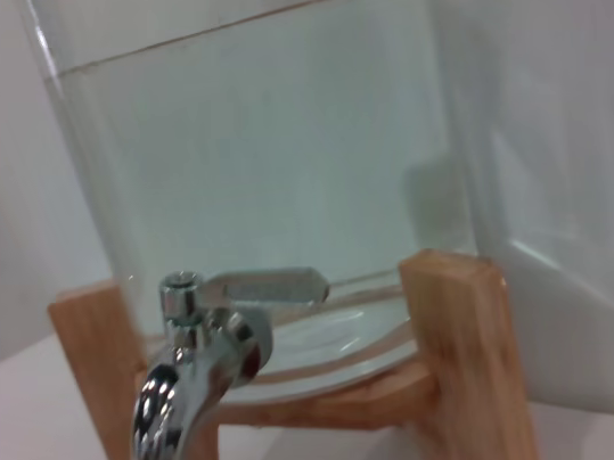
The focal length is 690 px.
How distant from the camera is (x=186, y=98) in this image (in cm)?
23.3

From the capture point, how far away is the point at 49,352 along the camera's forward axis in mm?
667

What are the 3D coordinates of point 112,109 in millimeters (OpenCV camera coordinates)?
(-68, -42, 241)

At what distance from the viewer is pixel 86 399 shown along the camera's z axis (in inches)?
12.13

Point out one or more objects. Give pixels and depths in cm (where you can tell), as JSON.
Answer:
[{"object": "chrome faucet", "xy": [185, 379], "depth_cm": 21.3}, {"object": "clear glass jar", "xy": [271, 150]}]

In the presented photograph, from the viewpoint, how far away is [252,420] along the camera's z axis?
0.843 ft

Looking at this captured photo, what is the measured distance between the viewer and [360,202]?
0.253 meters

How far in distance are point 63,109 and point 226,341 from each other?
0.105 m

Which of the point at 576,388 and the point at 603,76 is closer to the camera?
the point at 603,76

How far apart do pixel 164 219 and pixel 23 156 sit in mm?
482

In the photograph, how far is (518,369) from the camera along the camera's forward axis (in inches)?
8.96

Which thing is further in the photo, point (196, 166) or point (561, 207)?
point (561, 207)

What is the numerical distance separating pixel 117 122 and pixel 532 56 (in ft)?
0.637

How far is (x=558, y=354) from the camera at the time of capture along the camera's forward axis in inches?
14.86

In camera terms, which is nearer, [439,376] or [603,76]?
[439,376]

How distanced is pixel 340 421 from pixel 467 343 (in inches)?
2.13

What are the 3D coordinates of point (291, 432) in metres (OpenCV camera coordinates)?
(-0.010, 0.124, 0.423)

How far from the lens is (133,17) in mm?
226
